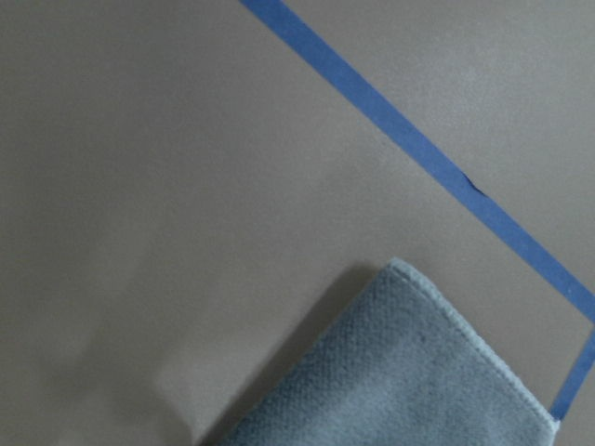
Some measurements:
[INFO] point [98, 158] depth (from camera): 13.5 centimetres
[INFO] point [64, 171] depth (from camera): 13.2 centimetres
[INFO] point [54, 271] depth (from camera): 13.3 centimetres
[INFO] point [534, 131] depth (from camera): 18.6 centimetres
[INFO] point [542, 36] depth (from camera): 18.4 centimetres
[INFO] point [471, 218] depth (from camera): 17.8 centimetres
